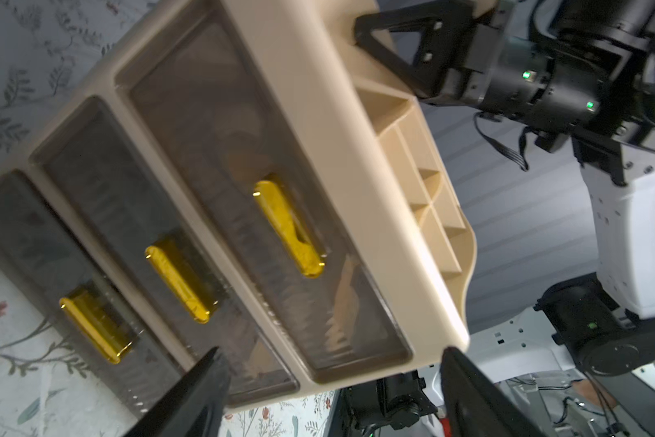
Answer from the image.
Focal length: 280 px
pre-approach TCP alignment for the drawer at 88,158	left by 0.13m, up by 0.04m
the gold handle at 271,199 left-right offset from the fingertips	left by 0.03m
estimated depth of the drawer at 88,158	0.14m
gripper-frame vertical shift to the gold handle at 271,199	up by 0.03m
forward fingertip travel left to the gold handle at 271,199	0.05m
